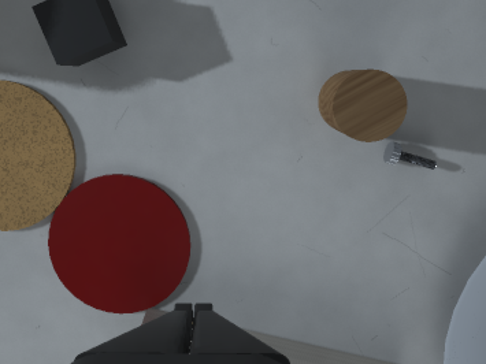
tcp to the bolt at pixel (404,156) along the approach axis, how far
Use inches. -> About 5.4 inches.
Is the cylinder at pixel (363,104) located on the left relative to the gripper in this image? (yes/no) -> no
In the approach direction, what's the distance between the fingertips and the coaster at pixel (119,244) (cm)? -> Around 14.7 centimeters to go.
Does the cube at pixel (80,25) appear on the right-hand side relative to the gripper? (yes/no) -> no
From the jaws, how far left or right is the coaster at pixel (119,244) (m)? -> About 0.060 meters to the left, I think.
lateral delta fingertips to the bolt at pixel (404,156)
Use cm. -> Roughly 12.5 centimeters to the right.
